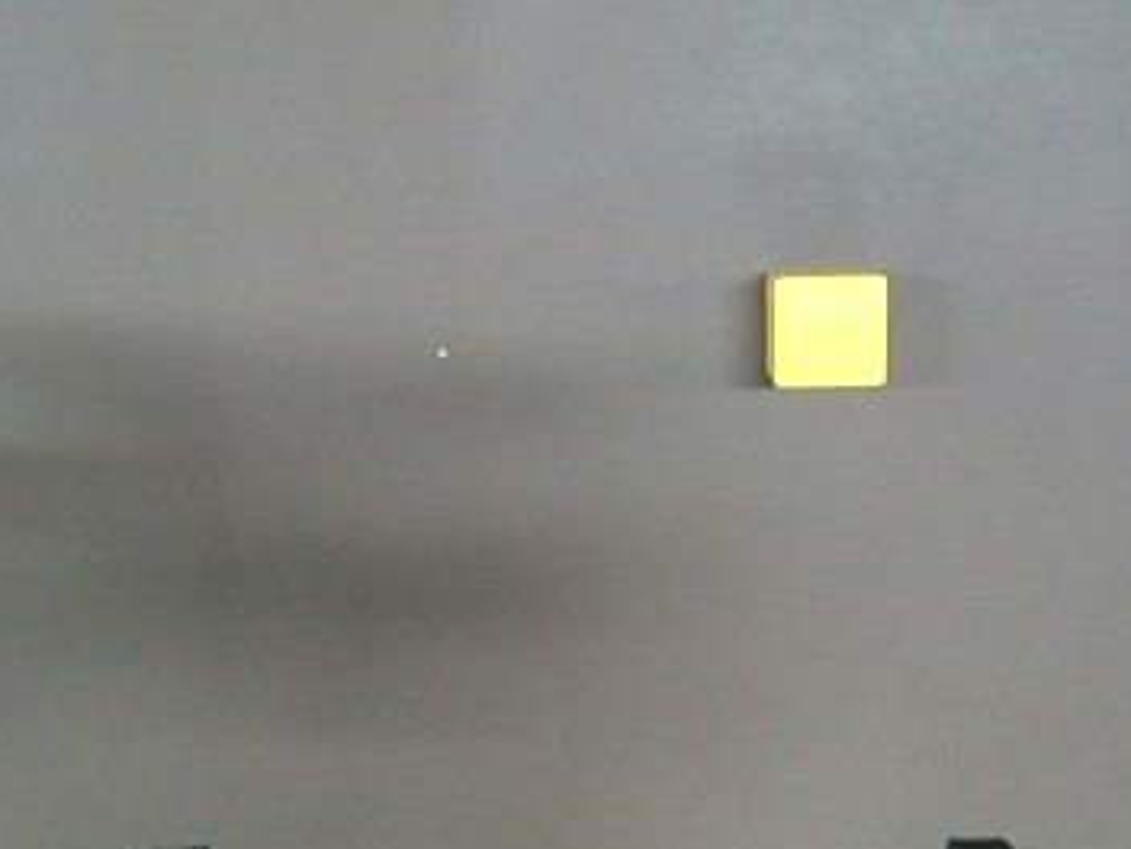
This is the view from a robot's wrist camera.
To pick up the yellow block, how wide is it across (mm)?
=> 54 millimetres
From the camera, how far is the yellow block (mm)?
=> 548 millimetres
